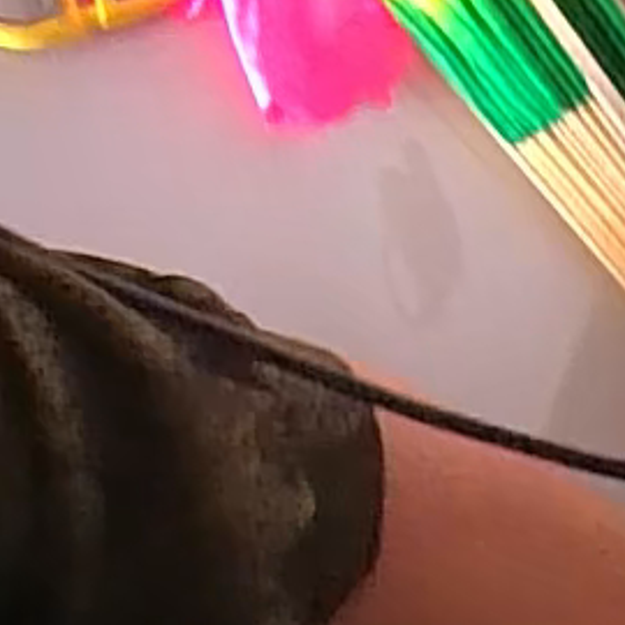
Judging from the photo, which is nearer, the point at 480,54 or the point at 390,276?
the point at 480,54

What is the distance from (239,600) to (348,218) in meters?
0.284

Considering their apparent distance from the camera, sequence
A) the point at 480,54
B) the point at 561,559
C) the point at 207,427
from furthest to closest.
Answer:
1. the point at 480,54
2. the point at 561,559
3. the point at 207,427

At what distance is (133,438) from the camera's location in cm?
27.2

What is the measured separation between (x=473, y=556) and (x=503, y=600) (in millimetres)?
12

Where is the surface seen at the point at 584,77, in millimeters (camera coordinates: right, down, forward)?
(94, -81, 453)

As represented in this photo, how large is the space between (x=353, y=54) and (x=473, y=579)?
0.797 ft

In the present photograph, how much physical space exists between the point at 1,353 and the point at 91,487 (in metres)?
0.032

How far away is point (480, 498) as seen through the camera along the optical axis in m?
0.309

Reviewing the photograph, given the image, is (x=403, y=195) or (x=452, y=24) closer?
(x=452, y=24)

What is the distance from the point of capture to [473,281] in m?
0.539

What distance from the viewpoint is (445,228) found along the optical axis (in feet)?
1.726

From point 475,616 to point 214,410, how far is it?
0.083 metres

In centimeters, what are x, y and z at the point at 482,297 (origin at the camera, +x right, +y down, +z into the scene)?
(7.0, -0.6, 54.3)

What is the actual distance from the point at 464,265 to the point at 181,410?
0.911ft

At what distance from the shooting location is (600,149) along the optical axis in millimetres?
451

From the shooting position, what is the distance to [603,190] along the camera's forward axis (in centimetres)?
45.3

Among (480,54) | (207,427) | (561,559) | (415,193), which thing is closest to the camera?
(207,427)

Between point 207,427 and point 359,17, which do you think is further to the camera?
point 359,17

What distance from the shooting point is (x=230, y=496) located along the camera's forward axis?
275 millimetres

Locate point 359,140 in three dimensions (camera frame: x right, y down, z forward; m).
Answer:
(0.018, -0.066, 0.508)

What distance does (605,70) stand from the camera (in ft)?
1.502

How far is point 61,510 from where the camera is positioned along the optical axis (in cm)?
26.3
